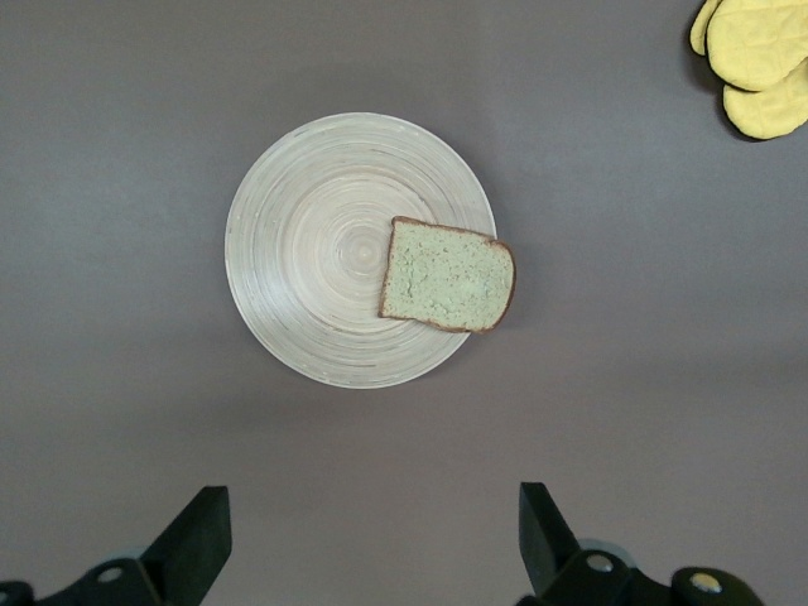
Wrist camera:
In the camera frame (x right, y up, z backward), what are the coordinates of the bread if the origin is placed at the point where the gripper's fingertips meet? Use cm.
(5.4, 9.7, -36.3)

